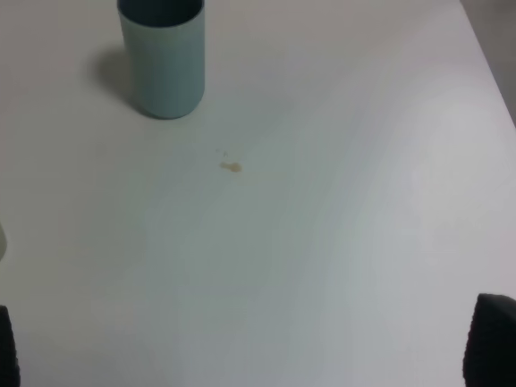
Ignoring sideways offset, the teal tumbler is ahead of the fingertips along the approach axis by 34.9 cm.
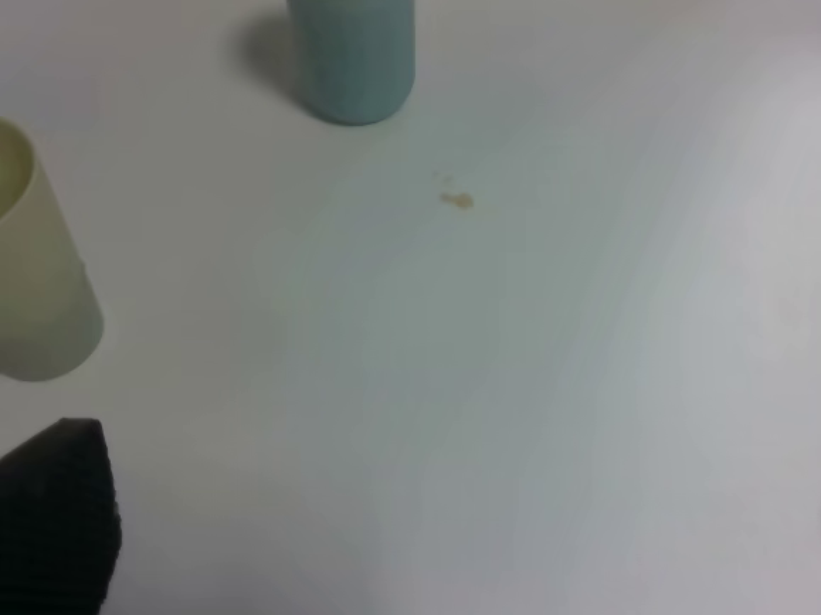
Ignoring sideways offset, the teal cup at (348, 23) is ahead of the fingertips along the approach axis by 34.7 cm.
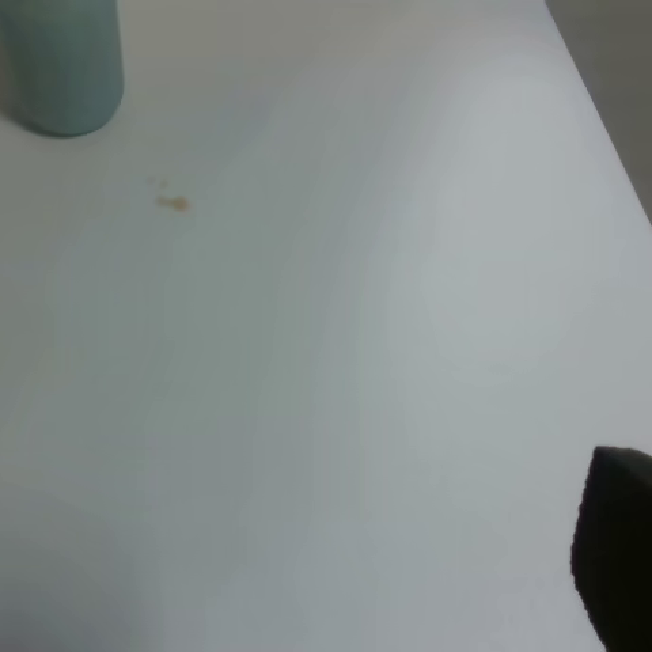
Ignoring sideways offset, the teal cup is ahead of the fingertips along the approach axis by 35.9 cm.
